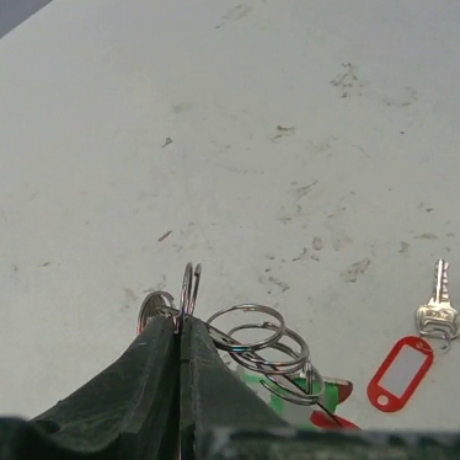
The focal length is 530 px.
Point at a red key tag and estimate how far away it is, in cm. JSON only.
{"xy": [408, 362], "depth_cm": 30.8}
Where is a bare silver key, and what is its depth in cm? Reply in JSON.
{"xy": [437, 319], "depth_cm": 31.6}
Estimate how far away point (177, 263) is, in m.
0.385
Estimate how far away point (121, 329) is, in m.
0.372
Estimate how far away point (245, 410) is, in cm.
8.2
